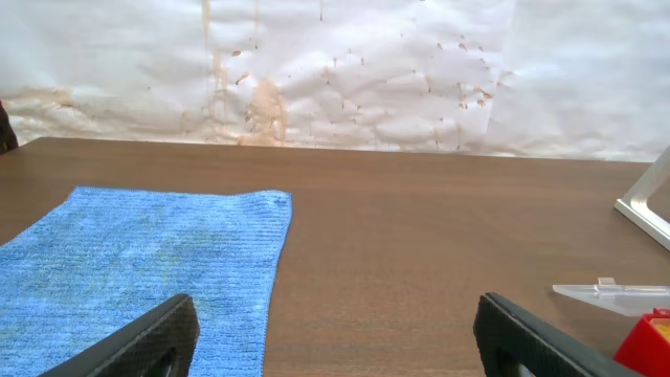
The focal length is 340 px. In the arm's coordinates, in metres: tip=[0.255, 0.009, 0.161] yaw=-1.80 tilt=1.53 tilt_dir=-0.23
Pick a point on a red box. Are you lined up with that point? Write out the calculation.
Red box: at (651, 340)
Going straight down, the gripper lands: below the picture
Offset right in the picture ≈ 0.220 m
Offset up in the picture ≈ 0.099 m
Picture right, in the arm's axes = (cos(yaw), sin(yaw)) = (cos(-1.80), sin(-1.80)) = (-0.227, -0.974)
Picture up, in the arm's axes = (-sin(yaw), cos(yaw)) = (0.974, -0.227)
Move = offset right * picture right + offset up * picture up = 0.220 * (-0.227, -0.974) + 0.099 * (0.974, -0.227) = (0.046, -0.237) m
New position = tip + move = (0.255, 0.009) + (0.046, -0.237) = (0.301, -0.228) m
Distance to move = sqrt(0.046^2 + (-0.237)^2) = 0.241 m
Lined up (within 0.02 m)? 0.241 >= 0.02, so no
